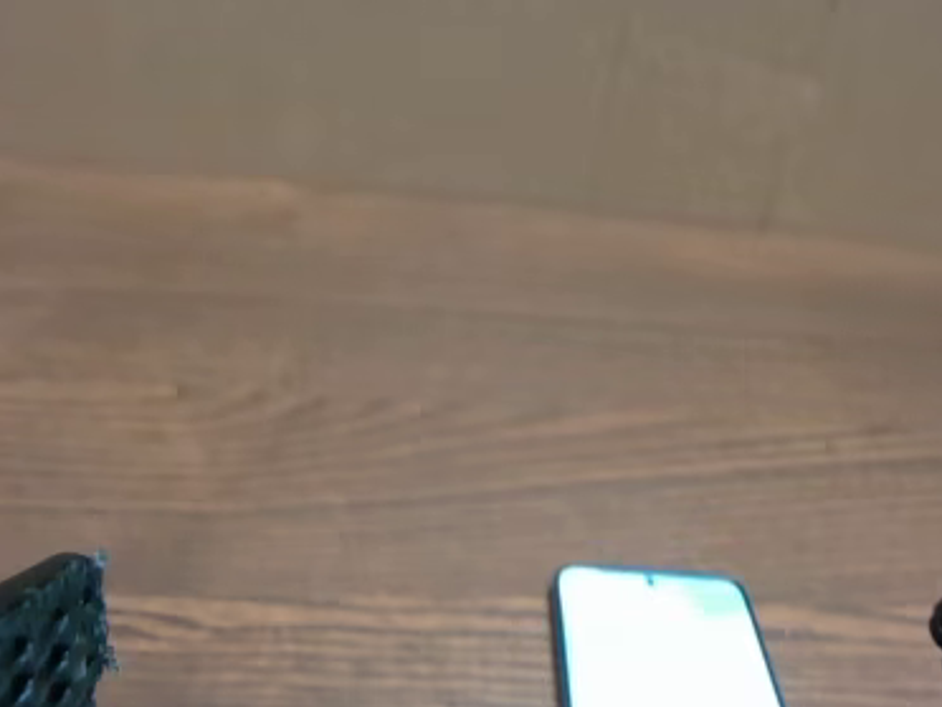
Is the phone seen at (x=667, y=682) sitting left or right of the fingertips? right
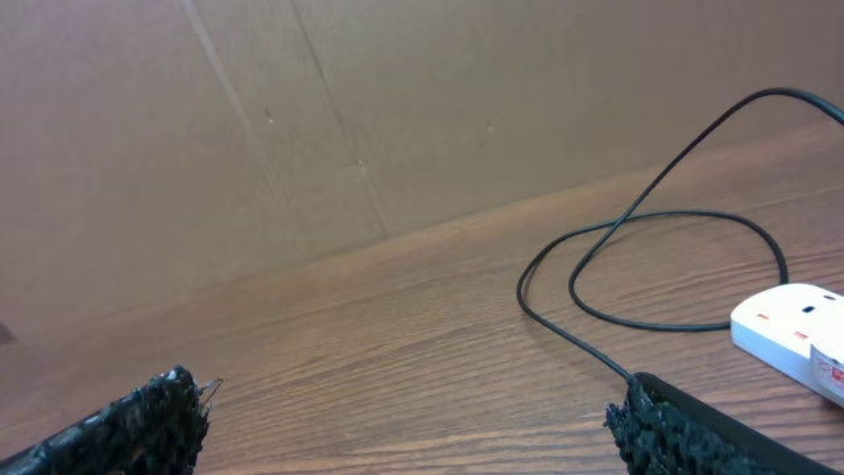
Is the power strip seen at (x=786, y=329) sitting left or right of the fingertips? right
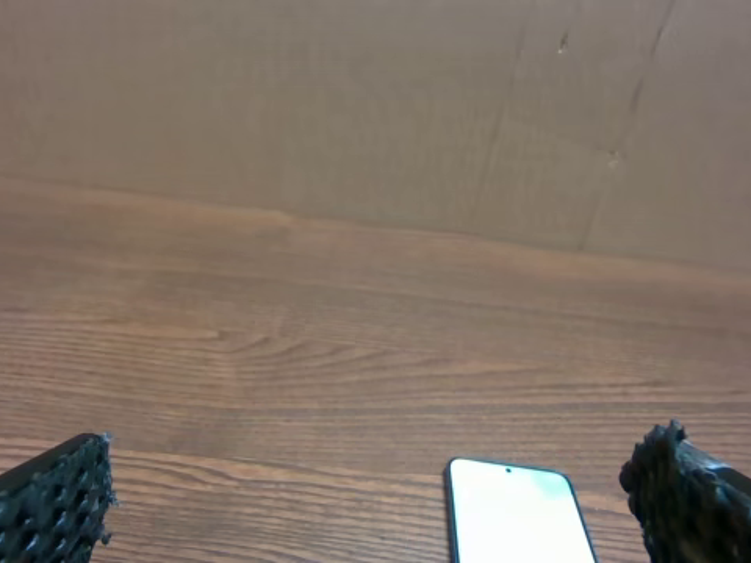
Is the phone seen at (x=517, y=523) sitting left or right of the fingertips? right
